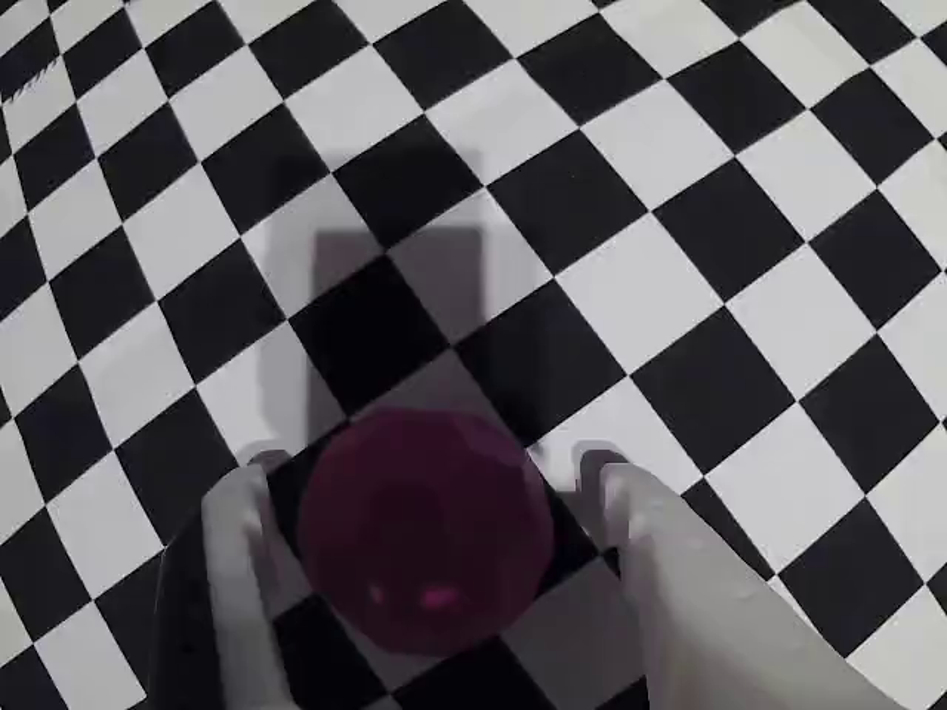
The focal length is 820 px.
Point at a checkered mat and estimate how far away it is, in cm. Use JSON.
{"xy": [697, 311], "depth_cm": 13.2}
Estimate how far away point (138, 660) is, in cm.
11.7
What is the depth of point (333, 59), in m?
0.148
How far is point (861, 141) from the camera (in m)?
0.140
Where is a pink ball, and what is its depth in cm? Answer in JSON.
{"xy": [426, 534], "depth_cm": 9.4}
